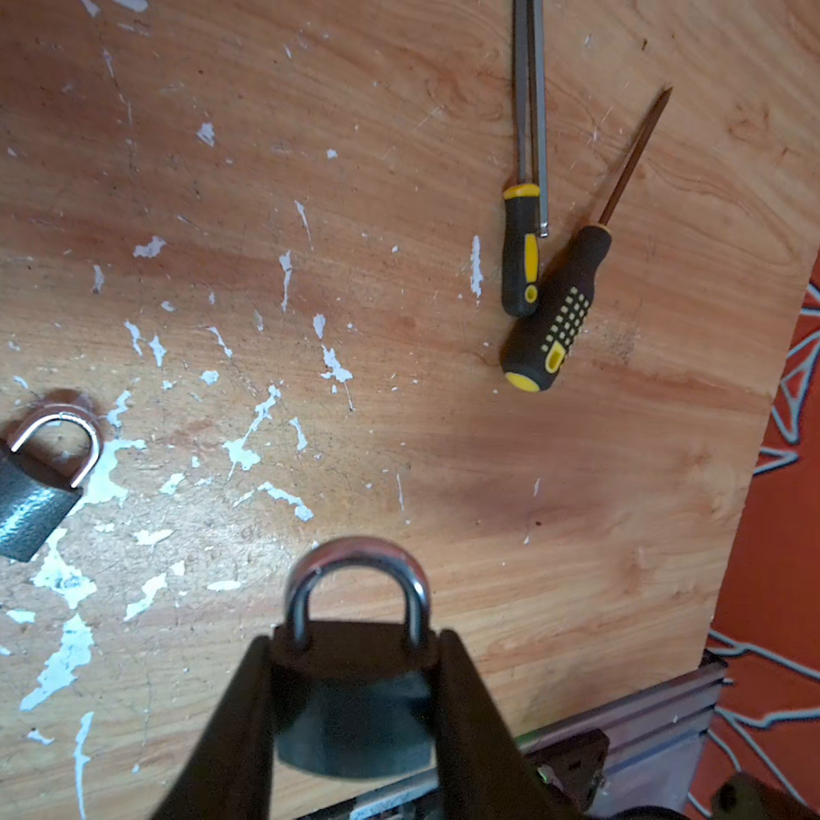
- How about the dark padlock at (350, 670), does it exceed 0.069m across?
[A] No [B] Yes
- A
